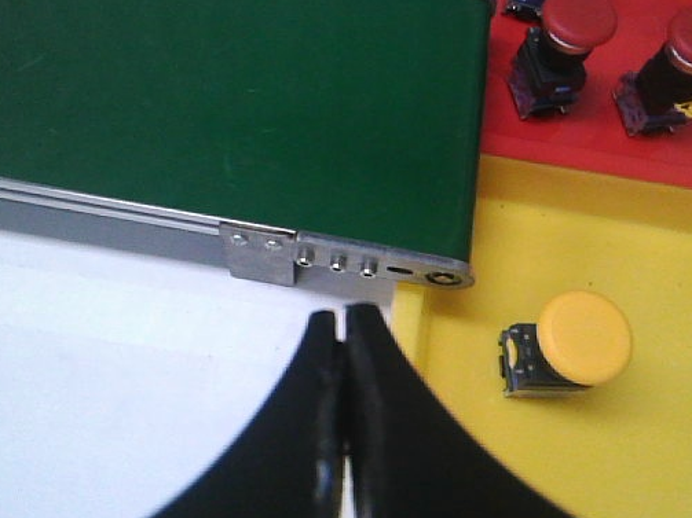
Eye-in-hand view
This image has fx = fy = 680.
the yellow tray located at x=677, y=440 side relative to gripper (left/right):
right
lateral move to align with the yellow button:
right by 94 mm
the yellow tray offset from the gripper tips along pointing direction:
166 mm
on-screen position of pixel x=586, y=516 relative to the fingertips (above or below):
below
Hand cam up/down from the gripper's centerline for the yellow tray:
down
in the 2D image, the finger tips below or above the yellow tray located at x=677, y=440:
above
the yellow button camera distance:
270 mm
